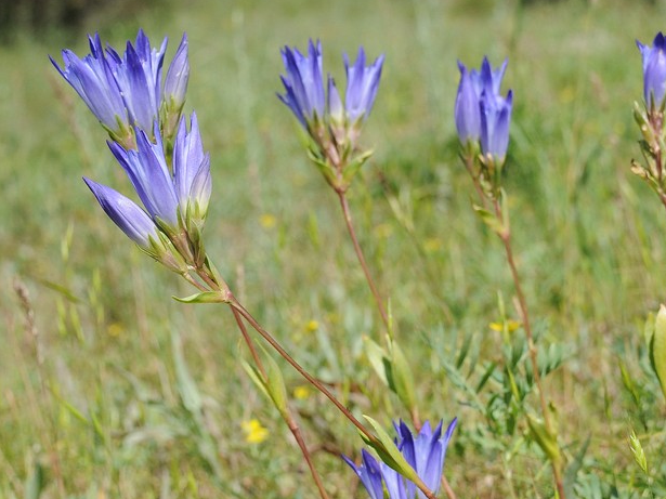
> What's the distance to the gentian flower cluster at 657,114 from the camera position (millimetres)? Number only.
398
> what depth is the green plant stem at 430,496 at
(in millimetres) Number only.
363
> Give an estimate of the distance between the blue gentian flower at 161,192 and the green plant stem at 430,496. (in millimetres) Number only.
127
